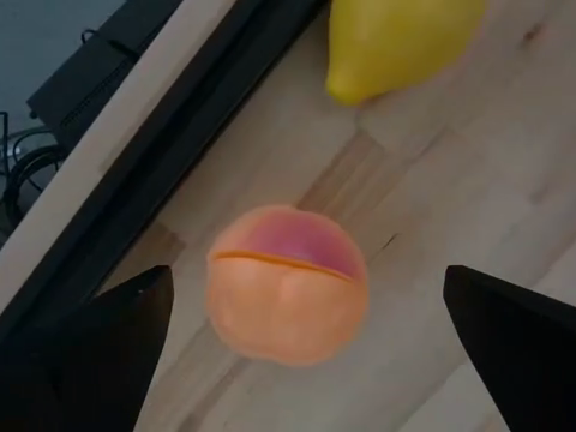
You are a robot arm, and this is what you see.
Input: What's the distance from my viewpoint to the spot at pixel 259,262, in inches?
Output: Maybe 4.3 inches.
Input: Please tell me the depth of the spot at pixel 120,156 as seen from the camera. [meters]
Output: 0.126 meters from the camera.
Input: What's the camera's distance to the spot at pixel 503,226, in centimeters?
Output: Depth: 15.0 centimeters.
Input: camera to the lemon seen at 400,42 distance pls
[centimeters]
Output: Maybe 11.6 centimeters.
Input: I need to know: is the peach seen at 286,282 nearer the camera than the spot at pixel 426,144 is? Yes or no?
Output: Yes
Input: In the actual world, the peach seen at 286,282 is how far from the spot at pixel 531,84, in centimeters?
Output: approx 11.7 centimeters
